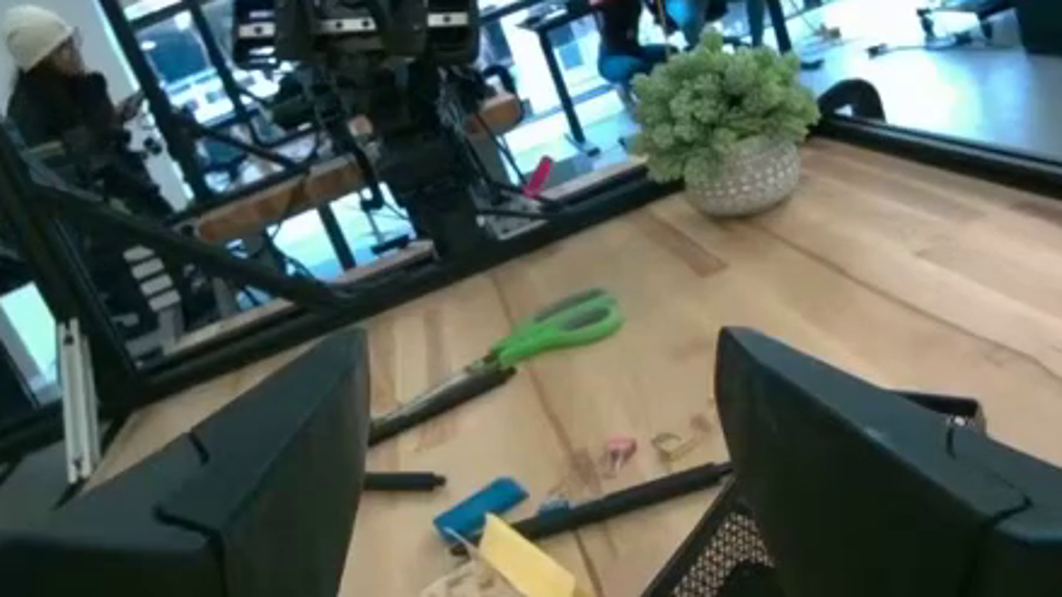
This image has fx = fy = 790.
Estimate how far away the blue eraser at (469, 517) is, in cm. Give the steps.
True size ≈ 4.8 cm
Edge pixels: (441, 536), (519, 484)
Size in the image = √((519 − 441)² + (536 − 484)²) = 94 px
Distance = focal length × true size / size in the image = 790 × 4.8 / 94 = 40.3 cm
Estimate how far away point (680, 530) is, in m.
0.349
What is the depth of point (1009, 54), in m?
3.584
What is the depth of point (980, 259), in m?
0.463
